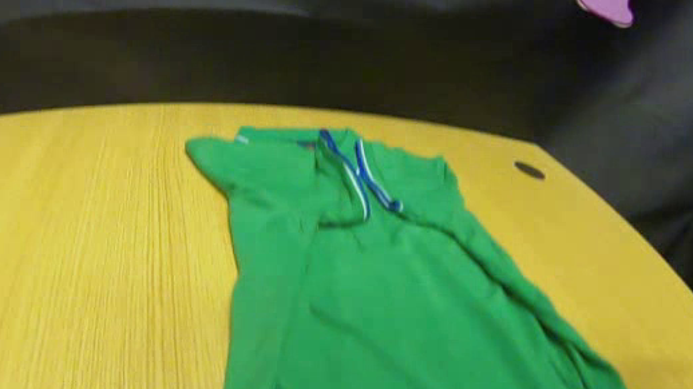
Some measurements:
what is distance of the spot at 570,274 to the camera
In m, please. 0.410 meters
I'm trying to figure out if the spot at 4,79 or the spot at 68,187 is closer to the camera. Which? the spot at 68,187
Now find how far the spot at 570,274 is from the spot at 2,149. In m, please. 0.667 meters
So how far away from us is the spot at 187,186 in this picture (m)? 0.392 meters
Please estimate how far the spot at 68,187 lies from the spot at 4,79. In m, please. 0.284 meters
